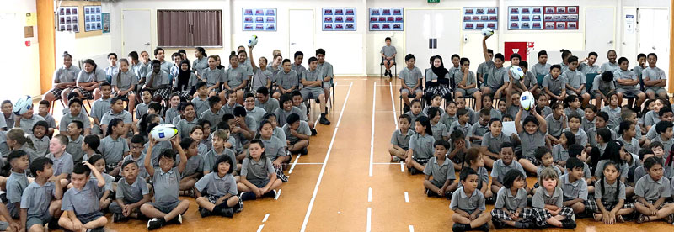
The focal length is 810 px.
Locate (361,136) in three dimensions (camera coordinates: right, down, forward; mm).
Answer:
(442, 380, 14875)

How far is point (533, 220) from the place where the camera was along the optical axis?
8.94 metres

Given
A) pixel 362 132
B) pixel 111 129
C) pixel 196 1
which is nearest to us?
pixel 111 129

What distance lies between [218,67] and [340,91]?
5385mm

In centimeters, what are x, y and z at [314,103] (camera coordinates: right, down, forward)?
(-53, -29, 1914)

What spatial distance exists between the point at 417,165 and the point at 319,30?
45.7 ft

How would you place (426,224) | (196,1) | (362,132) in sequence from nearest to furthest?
(426,224) < (362,132) < (196,1)

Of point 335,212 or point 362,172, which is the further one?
point 362,172

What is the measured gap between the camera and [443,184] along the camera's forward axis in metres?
10.4

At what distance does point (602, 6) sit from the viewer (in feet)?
79.2

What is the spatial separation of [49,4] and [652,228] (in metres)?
15.8

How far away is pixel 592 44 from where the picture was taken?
24359 millimetres

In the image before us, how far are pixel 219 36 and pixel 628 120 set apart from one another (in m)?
15.9

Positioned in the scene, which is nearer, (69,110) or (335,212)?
(335,212)

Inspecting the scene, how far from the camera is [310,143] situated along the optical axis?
14.2 meters

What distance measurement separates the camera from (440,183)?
10.4 meters

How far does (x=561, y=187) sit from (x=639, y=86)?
7.45 metres

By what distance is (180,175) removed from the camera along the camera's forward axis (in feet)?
34.6

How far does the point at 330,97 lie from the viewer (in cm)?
1980

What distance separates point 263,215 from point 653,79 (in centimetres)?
935

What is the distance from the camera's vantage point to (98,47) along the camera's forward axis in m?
23.2

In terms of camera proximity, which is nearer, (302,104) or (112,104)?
(112,104)

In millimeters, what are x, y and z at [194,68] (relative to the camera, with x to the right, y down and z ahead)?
(-3131, -1044, 17719)
